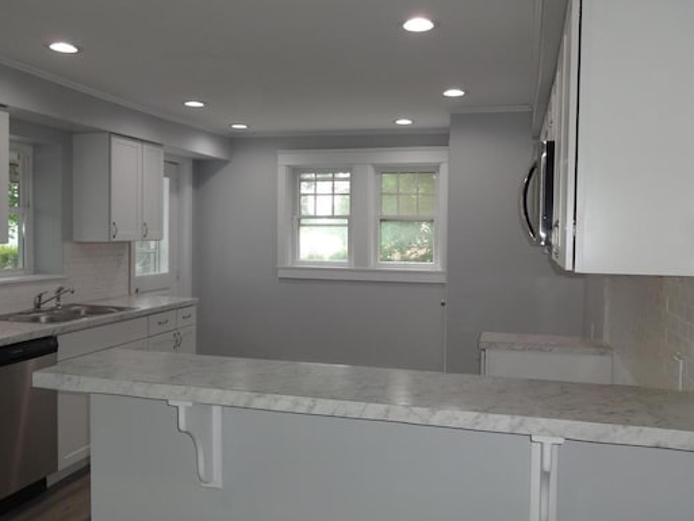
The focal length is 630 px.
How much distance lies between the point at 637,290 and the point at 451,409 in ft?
4.64

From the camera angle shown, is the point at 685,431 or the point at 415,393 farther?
the point at 415,393

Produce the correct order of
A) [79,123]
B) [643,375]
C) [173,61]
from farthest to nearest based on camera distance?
[79,123] → [173,61] → [643,375]

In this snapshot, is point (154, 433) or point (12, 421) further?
point (12, 421)

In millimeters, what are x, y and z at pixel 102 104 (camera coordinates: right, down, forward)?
(-1627, -1033, 4165)

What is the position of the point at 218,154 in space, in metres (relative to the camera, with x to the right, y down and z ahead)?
(-1.18, -0.97, 5.80)

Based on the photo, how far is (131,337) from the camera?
4088 mm

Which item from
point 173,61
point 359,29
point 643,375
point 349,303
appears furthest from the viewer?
point 349,303

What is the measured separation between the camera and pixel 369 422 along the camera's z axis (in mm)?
1611

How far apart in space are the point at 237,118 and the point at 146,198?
99 centimetres

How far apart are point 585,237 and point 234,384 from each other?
0.88 m

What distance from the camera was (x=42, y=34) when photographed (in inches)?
113

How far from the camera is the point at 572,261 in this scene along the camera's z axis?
1.47 meters

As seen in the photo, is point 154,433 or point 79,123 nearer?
point 154,433

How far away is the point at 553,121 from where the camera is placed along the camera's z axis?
2139 mm

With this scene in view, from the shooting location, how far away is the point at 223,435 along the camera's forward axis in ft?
5.72

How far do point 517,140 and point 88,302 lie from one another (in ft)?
10.9

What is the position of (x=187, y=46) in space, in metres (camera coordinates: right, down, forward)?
(-0.78, -1.05, 3.08)

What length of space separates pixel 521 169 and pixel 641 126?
3296 mm

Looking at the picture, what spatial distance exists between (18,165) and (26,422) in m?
1.82

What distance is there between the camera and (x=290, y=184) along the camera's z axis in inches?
236

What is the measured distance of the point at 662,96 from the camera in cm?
136

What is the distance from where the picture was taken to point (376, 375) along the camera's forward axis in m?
1.63
